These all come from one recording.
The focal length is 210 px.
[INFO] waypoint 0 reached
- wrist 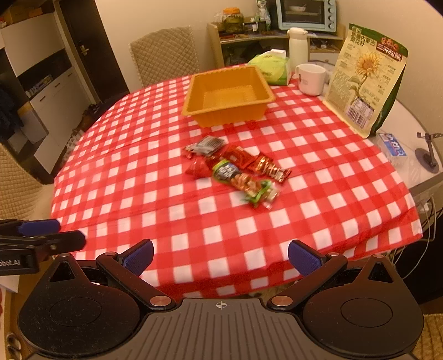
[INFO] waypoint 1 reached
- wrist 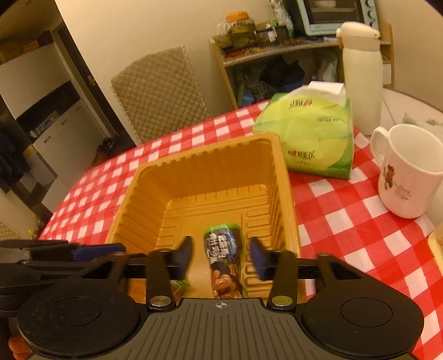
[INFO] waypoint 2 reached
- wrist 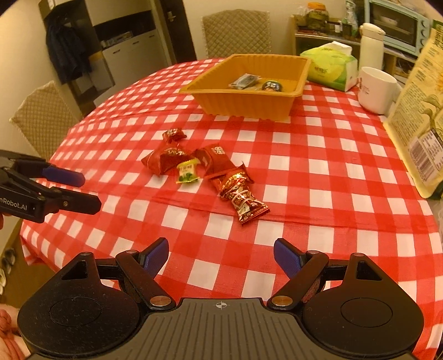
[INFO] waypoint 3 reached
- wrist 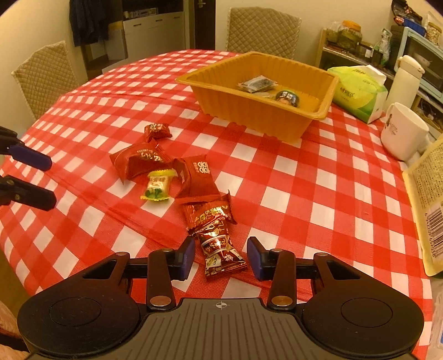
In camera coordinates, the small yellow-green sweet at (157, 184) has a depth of 21.1 centimeters.
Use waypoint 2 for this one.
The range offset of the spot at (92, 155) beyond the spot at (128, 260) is 30.4 centimeters.
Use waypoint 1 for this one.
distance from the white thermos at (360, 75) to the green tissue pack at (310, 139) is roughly 14.8 centimeters
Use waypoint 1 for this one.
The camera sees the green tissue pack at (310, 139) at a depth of 22.7 centimeters.
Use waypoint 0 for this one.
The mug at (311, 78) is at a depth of 48.9 centimeters.
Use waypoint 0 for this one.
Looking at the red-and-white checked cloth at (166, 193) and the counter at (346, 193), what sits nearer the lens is the counter.
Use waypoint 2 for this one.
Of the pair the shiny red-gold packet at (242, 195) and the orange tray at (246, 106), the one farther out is the orange tray.
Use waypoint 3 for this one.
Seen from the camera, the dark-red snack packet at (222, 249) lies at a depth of 16.1 centimeters.
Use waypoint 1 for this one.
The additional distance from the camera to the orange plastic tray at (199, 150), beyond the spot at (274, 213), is 6.0 centimeters.
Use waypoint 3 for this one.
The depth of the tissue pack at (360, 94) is 31.5 centimeters.
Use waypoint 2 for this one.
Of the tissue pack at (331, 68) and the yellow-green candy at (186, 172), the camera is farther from the tissue pack.
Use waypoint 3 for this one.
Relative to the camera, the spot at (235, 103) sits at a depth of 26.1 centimeters.
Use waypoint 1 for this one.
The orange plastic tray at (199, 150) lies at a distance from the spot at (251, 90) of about 91.6 centimeters.
